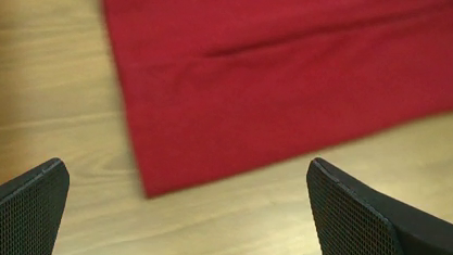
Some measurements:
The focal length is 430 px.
The distance from the fingertips to the cloth @ [266, 61] is 11.2 inches.
